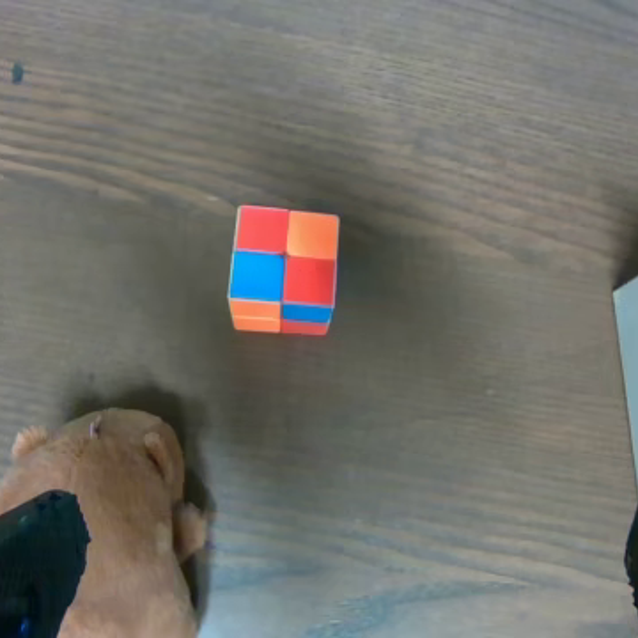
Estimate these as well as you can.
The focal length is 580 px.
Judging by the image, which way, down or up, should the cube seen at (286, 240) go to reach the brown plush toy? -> down
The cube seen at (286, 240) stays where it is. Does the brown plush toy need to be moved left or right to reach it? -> right
